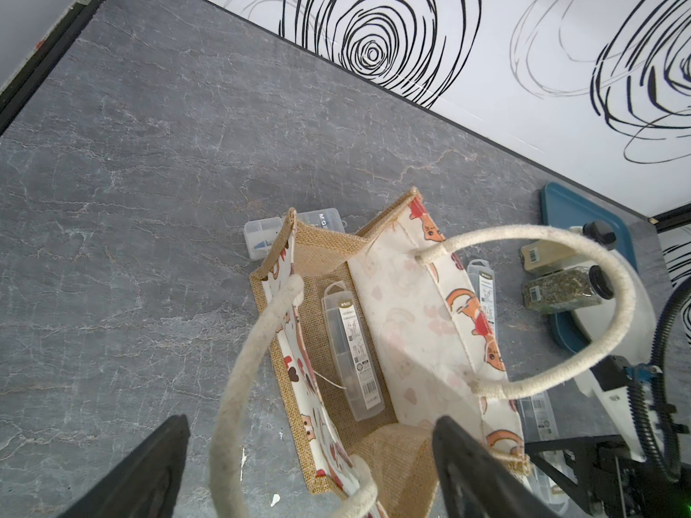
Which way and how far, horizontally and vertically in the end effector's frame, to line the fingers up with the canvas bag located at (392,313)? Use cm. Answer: right by 9.1cm; down by 10.6cm
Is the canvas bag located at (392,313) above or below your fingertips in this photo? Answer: above
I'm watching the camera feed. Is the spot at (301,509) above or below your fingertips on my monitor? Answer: below
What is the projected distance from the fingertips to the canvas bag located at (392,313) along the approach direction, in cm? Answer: 20.1cm
